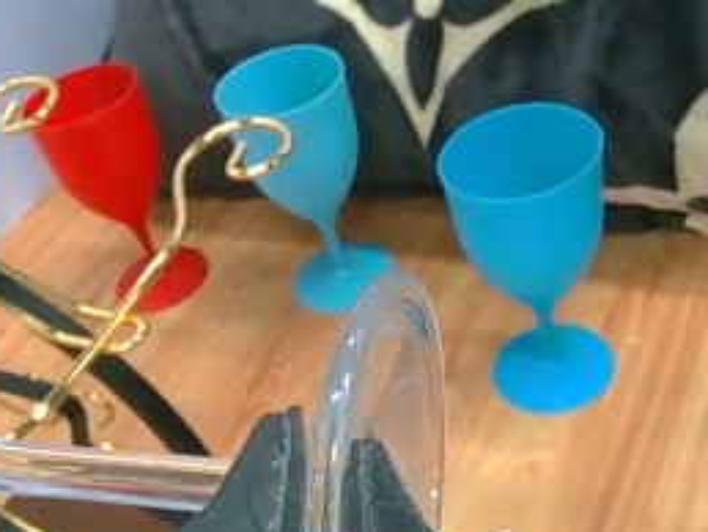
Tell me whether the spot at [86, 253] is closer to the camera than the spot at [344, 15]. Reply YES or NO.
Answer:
NO.
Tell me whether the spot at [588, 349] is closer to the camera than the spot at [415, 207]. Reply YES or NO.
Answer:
YES.
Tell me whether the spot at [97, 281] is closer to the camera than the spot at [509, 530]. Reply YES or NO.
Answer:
NO.
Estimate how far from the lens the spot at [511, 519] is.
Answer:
About 58.3 cm.
